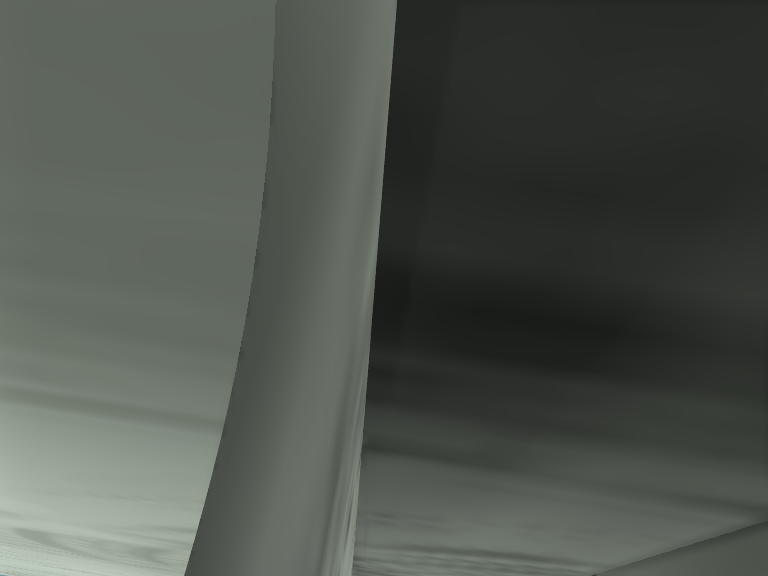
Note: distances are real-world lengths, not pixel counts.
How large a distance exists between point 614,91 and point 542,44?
1.2 centimetres

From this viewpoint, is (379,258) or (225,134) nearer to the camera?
(225,134)

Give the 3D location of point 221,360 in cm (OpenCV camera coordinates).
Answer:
(-4.7, 2.1, 15.5)

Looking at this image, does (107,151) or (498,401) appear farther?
(498,401)

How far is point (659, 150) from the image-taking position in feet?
0.248

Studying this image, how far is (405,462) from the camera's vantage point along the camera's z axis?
0.210 meters

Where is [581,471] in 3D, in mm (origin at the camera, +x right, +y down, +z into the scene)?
(70, 65, 190)

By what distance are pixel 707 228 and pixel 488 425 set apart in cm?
9.8

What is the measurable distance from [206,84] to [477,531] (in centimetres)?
28.2

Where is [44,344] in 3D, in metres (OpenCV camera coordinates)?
(-0.104, 0.017, 0.164)

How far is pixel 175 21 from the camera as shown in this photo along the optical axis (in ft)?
0.229

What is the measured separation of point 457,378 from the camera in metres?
0.143

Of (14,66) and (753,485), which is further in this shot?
(753,485)

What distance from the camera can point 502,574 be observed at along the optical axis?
40.3 centimetres

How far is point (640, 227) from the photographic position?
0.088 metres

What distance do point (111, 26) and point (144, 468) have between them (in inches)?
10.31

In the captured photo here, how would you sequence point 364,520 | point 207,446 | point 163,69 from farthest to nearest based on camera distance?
point 364,520, point 207,446, point 163,69

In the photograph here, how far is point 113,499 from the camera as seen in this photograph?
0.370 meters

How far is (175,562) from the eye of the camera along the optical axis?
0.690 meters

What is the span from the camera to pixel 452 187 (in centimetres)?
8.7

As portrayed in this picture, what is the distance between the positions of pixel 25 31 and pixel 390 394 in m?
0.119

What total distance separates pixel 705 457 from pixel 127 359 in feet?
0.592

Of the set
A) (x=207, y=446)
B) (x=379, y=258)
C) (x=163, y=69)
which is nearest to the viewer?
(x=163, y=69)
